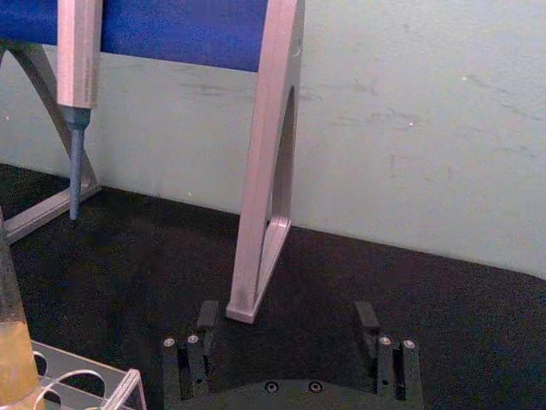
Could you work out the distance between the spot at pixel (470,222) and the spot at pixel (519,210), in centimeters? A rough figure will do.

approx. 5 cm

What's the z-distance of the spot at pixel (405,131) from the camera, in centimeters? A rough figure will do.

approx. 36 cm

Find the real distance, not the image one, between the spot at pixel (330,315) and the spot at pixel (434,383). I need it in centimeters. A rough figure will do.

approx. 10 cm

